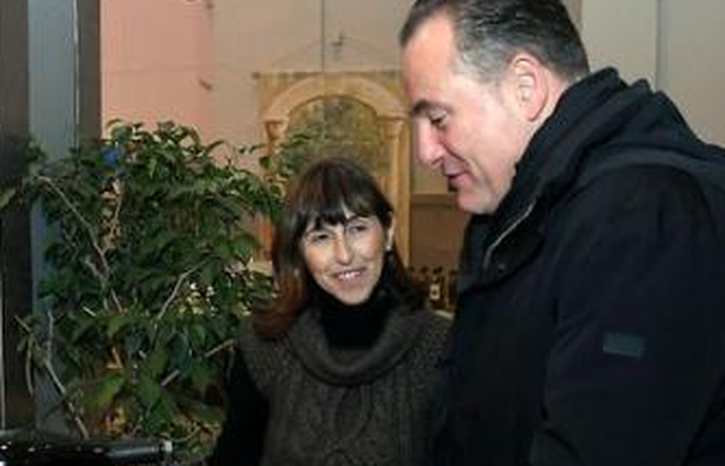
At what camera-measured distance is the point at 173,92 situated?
624 centimetres

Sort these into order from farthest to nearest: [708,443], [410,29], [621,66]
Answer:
1. [621,66]
2. [410,29]
3. [708,443]

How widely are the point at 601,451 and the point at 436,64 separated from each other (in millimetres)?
602

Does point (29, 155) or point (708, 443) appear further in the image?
point (29, 155)

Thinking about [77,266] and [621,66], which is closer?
[77,266]

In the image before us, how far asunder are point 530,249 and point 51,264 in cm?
142

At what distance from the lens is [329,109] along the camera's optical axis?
20.2ft

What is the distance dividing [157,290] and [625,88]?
130 centimetres

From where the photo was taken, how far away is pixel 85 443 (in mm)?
1696

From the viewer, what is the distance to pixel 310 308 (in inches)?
100

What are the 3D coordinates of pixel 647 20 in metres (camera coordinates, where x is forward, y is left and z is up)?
(4.93, -1.22, 0.91)

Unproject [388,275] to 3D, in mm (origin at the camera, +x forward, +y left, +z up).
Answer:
(2581, -59, -100)

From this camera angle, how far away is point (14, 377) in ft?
7.76

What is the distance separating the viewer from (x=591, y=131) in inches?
55.5

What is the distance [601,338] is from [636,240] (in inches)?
4.7

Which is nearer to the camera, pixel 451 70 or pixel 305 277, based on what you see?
pixel 451 70

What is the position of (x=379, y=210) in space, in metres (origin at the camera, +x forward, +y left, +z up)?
(2.57, -0.04, 0.05)

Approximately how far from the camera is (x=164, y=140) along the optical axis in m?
2.49

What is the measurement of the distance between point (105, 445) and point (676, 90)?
3826 millimetres

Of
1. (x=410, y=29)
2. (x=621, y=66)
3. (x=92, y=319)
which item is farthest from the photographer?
(x=621, y=66)

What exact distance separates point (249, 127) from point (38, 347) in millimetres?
3880

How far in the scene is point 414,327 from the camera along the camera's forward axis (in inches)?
97.7

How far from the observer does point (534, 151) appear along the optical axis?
1469 millimetres
